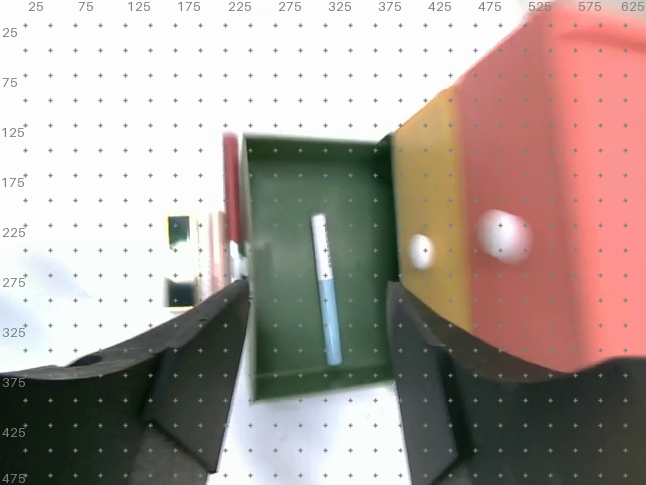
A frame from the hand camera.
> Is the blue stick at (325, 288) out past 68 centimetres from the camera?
nope
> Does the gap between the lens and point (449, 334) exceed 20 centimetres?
nope
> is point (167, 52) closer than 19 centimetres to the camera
nope
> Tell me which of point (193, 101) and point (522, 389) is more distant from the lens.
point (193, 101)
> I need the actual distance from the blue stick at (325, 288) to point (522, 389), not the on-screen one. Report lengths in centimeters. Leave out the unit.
29.6
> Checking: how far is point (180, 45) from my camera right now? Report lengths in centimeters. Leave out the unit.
32.7
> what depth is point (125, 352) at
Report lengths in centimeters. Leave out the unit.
8.0
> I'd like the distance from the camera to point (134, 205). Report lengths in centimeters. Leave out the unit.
30.2
